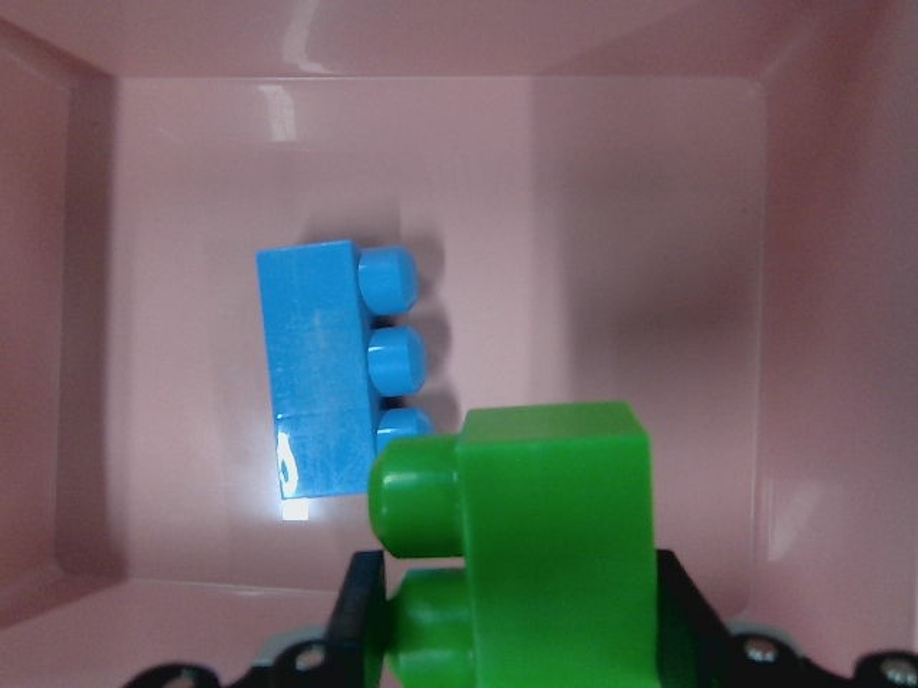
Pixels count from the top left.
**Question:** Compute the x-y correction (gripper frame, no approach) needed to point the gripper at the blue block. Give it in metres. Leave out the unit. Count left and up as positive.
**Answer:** 0.059, 0.040

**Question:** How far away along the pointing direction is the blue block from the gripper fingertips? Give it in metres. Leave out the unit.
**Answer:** 0.095

